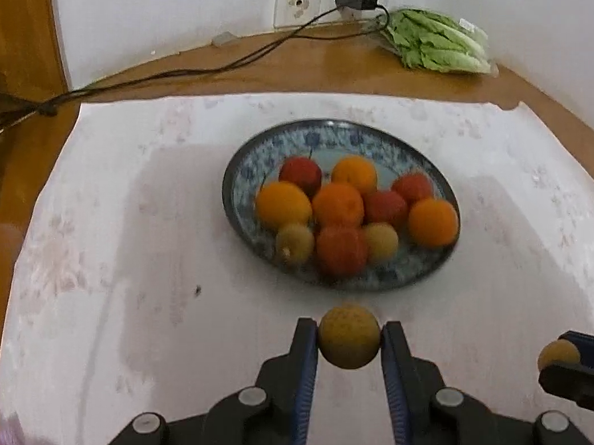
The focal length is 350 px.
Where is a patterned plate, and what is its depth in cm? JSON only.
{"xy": [246, 170], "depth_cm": 25.3}
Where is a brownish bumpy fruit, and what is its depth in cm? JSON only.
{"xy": [349, 337], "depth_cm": 11.1}
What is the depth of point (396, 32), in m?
0.478
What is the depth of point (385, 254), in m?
0.218
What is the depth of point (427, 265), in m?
0.227
